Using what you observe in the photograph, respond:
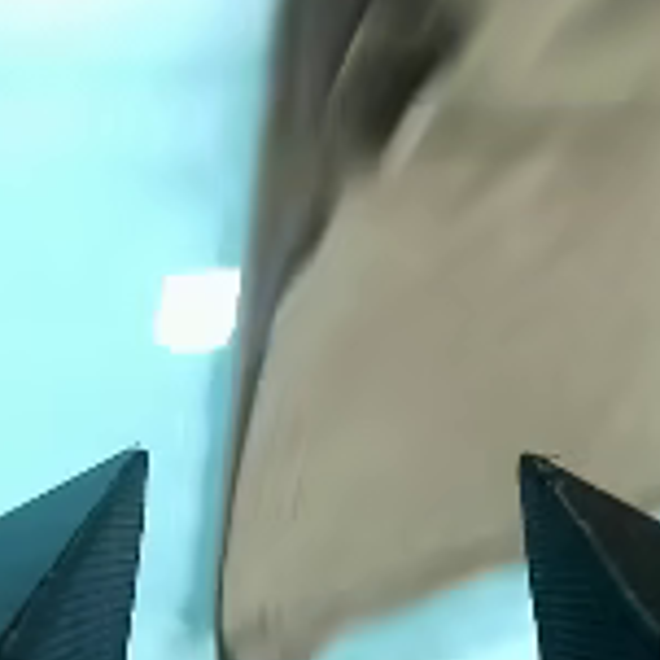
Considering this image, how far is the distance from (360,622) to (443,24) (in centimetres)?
21.1

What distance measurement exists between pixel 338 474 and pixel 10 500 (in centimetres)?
9.8

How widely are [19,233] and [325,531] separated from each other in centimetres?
14.8

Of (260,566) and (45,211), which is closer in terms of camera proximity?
(45,211)

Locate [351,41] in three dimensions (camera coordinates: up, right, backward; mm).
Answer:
(64, 5, -231)

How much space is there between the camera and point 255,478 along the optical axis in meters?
0.29

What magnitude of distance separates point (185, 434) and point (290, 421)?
0.03m

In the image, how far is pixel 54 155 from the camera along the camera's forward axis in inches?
8.30

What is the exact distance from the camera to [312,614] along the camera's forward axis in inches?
13.57

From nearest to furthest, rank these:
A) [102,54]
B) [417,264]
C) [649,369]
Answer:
[102,54] < [417,264] < [649,369]

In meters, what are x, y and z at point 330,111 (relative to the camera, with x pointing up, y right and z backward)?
(0.050, 0.000, -0.238)

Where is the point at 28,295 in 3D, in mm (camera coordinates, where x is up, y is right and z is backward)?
(7, -64, -224)

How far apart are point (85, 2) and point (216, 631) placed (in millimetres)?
198

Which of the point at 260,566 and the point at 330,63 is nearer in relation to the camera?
the point at 330,63

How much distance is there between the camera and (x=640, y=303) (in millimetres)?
344

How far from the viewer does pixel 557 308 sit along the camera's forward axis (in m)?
0.32

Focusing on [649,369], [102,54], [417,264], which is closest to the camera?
[102,54]

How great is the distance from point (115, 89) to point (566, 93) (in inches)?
4.88

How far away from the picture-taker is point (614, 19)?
0.888 feet

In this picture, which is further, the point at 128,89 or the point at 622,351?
the point at 622,351

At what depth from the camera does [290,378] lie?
0.28m

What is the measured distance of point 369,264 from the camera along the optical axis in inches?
10.65

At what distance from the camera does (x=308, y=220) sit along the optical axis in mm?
252
